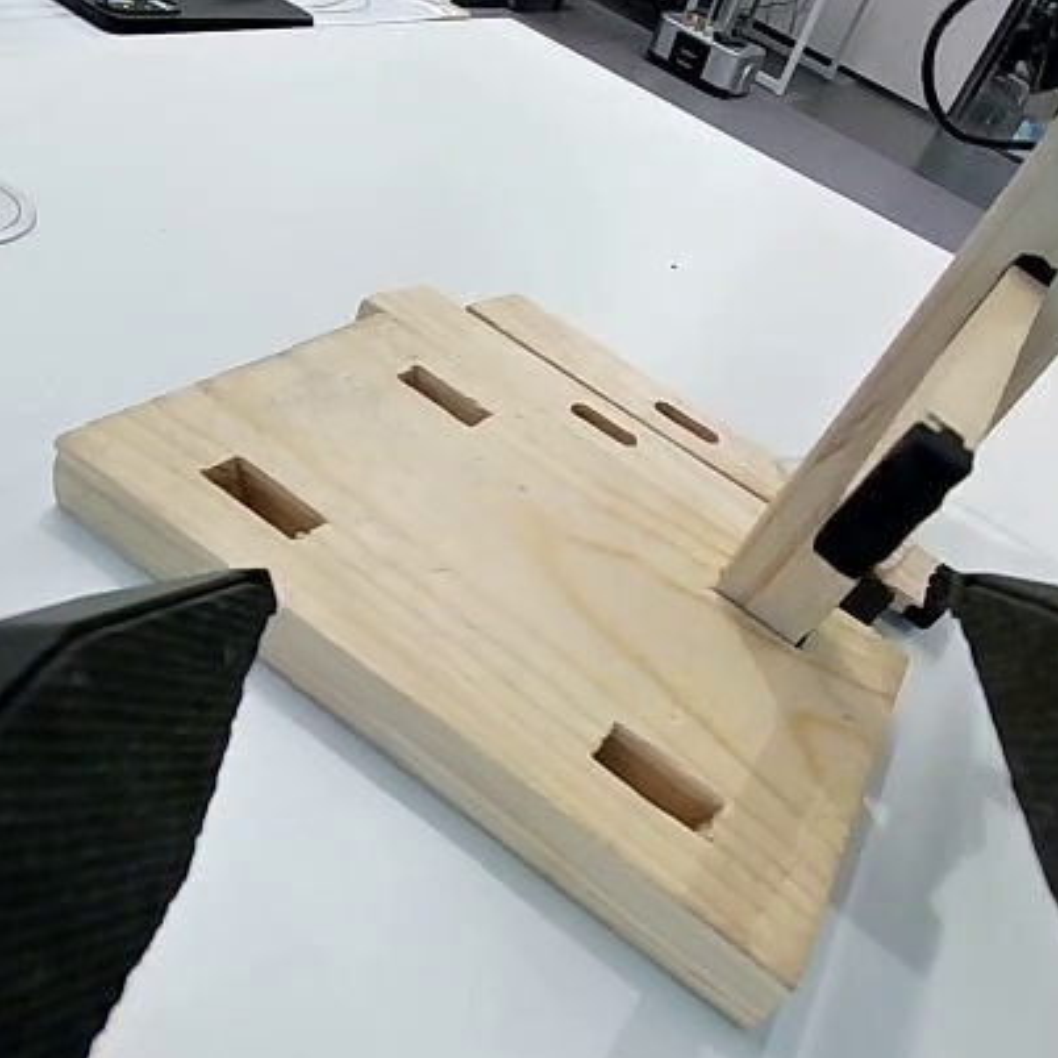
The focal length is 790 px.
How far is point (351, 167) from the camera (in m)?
0.449
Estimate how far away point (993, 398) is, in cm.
16.0
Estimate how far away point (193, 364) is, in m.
0.293
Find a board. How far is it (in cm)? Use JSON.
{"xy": [490, 532], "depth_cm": 24.7}
